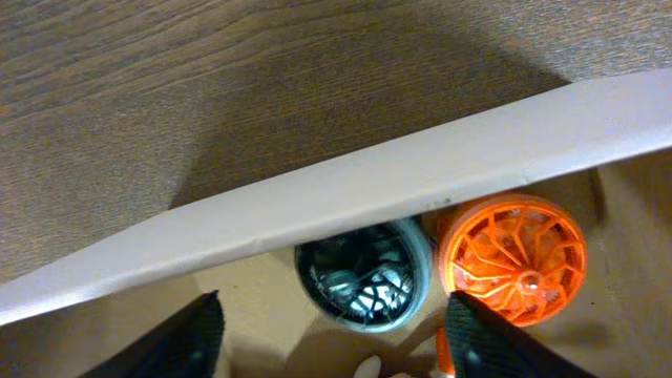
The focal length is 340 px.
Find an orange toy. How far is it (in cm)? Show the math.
Location: (511, 247)
Opposite edges: (439, 260), (585, 260)
Size in the image = 585 - 439 = 146 px
Real size ~ 5.1 cm
Distance from the camera = focal length * real size / size in the image = 340 * 5.1 / 146 = 11.9 cm
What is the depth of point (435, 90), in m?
0.14
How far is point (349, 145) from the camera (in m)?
0.15
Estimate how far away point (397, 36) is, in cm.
13.6
